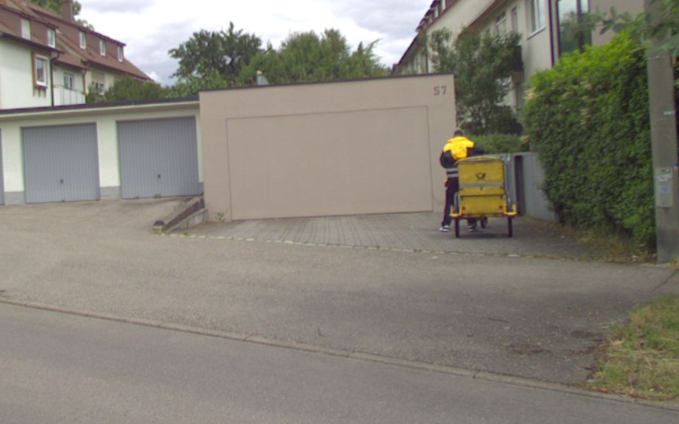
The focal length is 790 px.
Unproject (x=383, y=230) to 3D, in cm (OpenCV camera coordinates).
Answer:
(76, 32, 1472)

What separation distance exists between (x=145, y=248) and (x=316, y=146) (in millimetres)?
7360

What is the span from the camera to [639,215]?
10.6 meters

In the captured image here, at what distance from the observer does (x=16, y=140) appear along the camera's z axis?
2064 centimetres

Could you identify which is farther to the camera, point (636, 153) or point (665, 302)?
point (636, 153)

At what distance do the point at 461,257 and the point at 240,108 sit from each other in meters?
9.52

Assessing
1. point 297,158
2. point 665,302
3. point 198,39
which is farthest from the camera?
point 198,39

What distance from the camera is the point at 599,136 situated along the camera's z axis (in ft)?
38.1

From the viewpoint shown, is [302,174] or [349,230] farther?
[302,174]

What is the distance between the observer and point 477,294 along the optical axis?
27.1ft

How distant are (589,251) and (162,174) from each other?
509 inches

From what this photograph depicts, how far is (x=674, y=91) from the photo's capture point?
9259 millimetres

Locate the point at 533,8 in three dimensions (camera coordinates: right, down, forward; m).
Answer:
(6.76, -7.07, 28.99)

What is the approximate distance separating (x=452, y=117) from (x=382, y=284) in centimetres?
1059

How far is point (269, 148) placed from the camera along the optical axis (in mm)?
18850

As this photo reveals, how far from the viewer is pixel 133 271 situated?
33.6ft

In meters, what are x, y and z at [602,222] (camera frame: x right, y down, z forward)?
(3.69, 0.11, 12.07)

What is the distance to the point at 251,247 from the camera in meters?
11.9

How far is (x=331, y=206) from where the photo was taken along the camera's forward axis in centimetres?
1894

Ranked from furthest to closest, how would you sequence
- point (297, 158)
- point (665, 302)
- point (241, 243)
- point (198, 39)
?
1. point (198, 39)
2. point (297, 158)
3. point (241, 243)
4. point (665, 302)

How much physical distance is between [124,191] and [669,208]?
48.7ft

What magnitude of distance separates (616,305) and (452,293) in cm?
158

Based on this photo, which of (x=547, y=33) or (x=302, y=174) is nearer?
(x=302, y=174)
